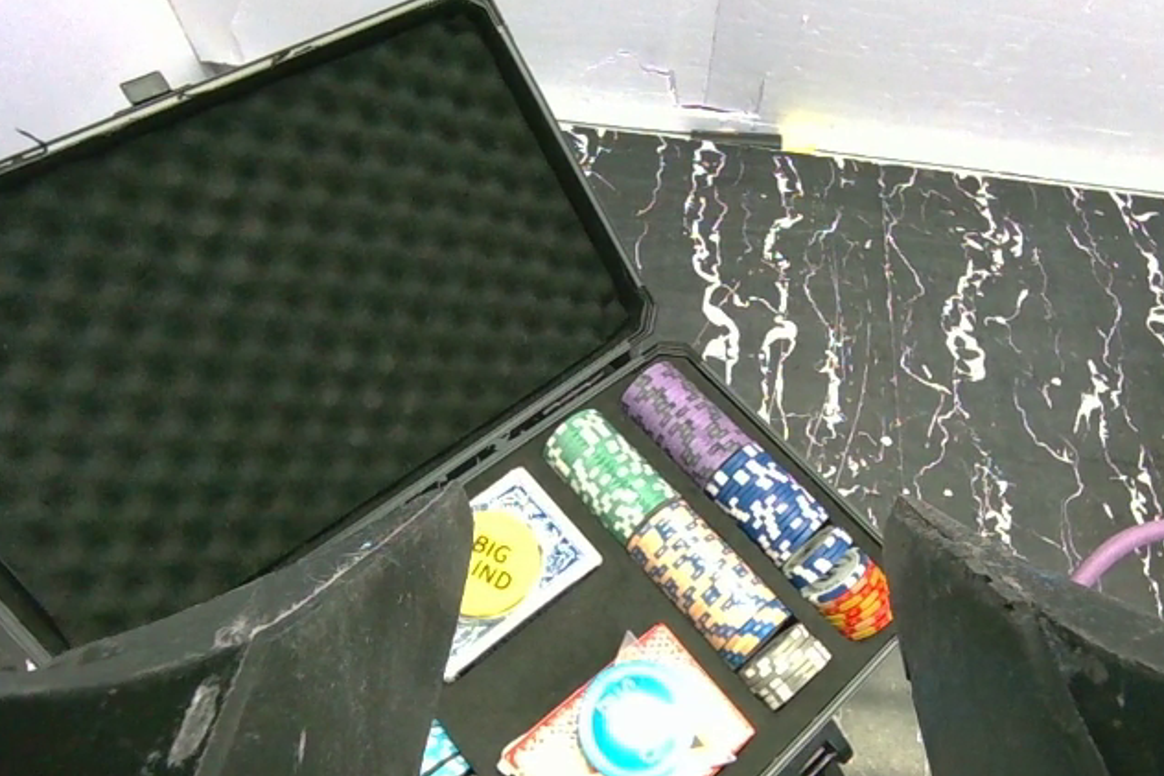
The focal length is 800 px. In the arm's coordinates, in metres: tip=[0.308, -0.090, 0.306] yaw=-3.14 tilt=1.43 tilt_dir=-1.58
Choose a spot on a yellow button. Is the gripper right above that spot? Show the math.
Yellow button: at (505, 552)
Spot straight below the gripper: (622, 730)
Gap right in the image ≈ -0.057 m
Gap up in the image ≈ 0.078 m
Image right, in the arm's axes = (cos(yaw), sin(yaw)) = (cos(-3.14), sin(-3.14)) = (-1.000, -0.002)
Image up, in the arm's axes = (-sin(yaw), cos(yaw)) = (0.002, -1.000)
Move = gap right × image right + gap up × image up = -0.057 × (-1.000, -0.002) + 0.078 × (0.002, -1.000) = (0.057, -0.078) m
New position = tip + move = (0.308, -0.090) + (0.057, -0.078) = (0.365, -0.168) m
Length of the move = √(0.057² + (-0.078)²) = 0.097 m
Lined up (within 0.02 m)? 0.097 ≥ 0.02, so no
